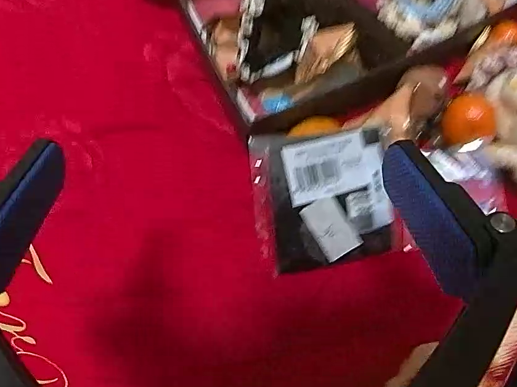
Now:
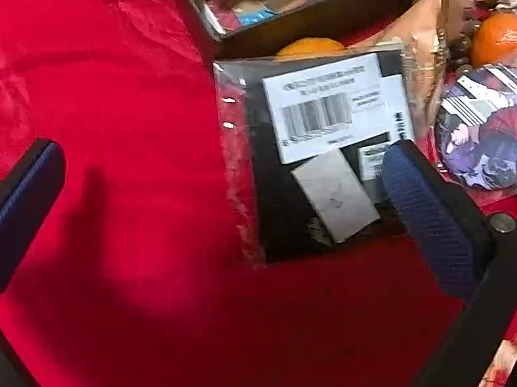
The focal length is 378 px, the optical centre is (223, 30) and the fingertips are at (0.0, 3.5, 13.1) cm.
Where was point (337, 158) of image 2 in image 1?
[331, 203]
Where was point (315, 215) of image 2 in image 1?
[315, 242]
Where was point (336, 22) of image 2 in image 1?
[334, 106]
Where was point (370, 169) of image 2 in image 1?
[355, 210]
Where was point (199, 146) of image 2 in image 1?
[235, 197]
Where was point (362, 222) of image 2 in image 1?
[348, 247]
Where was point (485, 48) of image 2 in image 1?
[453, 121]
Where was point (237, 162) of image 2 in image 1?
[261, 205]
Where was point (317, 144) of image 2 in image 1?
[317, 193]
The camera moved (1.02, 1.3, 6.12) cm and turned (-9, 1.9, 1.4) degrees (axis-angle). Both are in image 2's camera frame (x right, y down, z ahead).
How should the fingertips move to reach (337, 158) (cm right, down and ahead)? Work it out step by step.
Match in image 1: (331, 203)
Lens distortion: too large to triangulate
Depth by eye ≈ 12.2 cm
Right of the camera ≈ 4.0 cm
Down from the camera ≈ 4.5 cm
Offset = (right, down, depth) - fingertips = (4.0, 4.5, 12.2) - (0.0, 3.5, 13.1) = (4.0, 1.0, -0.9) cm
If I closed now, would that point be between the fingertips? maybe
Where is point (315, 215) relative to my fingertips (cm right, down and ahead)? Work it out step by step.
Match in image 1: (315, 242)
Lens distortion: too large to triangulate
Depth by eye ≈ 11.7 cm
Right of the camera ≈ 3.2 cm
Down from the camera ≈ 6.4 cm
Offset = (right, down, depth) - fingertips = (3.2, 6.4, 11.7) - (0.0, 3.5, 13.1) = (3.2, 2.9, -1.4) cm
If I closed now, would that point be between the fingertips? no
